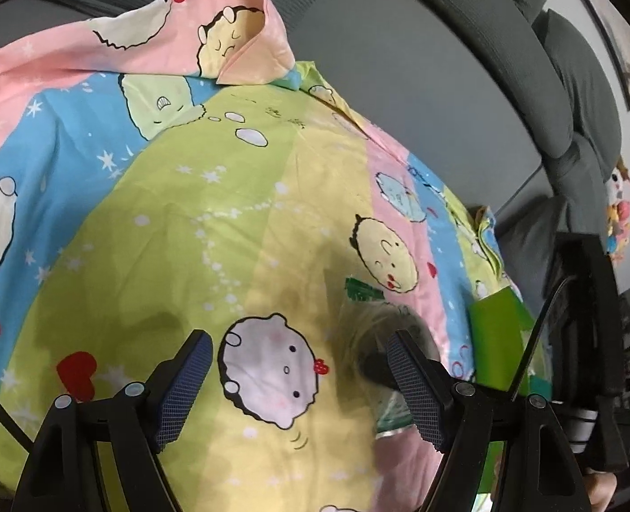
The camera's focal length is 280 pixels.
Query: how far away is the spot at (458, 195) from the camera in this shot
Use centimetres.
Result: roughly 64.0 cm
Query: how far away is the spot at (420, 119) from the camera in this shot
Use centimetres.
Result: roughly 52.7 cm
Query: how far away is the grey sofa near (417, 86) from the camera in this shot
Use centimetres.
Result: roughly 48.0 cm
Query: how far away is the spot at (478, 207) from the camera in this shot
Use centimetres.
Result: roughly 66.3 cm
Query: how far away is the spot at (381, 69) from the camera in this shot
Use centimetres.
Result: roughly 46.2 cm
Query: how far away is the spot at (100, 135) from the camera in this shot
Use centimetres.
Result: roughly 16.0 cm
